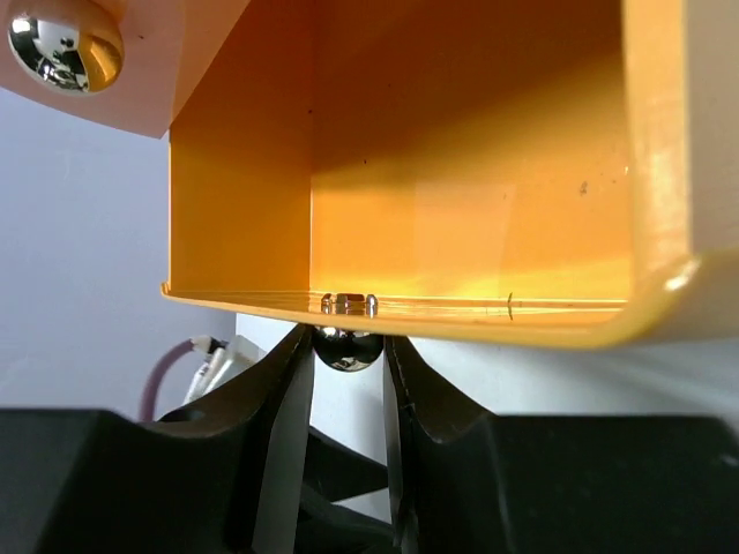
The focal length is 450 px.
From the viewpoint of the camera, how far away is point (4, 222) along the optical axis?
0.618 meters

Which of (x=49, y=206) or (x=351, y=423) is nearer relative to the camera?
(x=351, y=423)

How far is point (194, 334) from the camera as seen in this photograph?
0.769 metres

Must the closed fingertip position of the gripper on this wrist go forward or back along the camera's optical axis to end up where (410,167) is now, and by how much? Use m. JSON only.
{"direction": "forward", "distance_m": 0.032}

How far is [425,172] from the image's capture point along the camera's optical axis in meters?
0.175

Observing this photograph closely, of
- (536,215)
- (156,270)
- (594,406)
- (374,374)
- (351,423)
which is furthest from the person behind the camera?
(156,270)

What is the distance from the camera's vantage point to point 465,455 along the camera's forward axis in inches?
1.67

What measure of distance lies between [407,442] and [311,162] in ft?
0.672

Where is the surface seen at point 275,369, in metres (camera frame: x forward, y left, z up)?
(0.101, 0.021, -0.019)

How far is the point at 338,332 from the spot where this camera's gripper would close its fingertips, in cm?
1.5

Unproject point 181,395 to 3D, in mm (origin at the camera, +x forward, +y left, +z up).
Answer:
(772, 323, -191)

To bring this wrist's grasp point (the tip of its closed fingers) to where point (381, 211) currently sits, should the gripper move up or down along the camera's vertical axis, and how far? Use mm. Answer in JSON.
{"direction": "up", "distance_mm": 48}

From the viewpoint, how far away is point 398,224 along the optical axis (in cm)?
19.2

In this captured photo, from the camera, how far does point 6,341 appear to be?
638 mm

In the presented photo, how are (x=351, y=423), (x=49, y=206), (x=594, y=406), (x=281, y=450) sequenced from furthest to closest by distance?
(x=49, y=206) → (x=351, y=423) → (x=594, y=406) → (x=281, y=450)

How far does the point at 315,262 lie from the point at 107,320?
1.945ft

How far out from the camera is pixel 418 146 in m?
0.176

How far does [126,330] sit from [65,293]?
102mm

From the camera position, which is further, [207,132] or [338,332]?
[207,132]

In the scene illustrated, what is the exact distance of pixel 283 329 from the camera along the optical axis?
0.571 metres

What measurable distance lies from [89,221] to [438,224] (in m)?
0.668

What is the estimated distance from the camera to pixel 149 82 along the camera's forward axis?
0.146 meters

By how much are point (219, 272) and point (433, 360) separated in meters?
0.164

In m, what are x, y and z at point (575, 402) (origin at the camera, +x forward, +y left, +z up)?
(0.224, -0.102, -0.059)

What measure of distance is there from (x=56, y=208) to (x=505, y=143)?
0.709 metres

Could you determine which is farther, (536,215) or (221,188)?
(221,188)

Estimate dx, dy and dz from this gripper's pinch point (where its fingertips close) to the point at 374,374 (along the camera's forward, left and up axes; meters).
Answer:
(0.236, -0.010, -0.060)
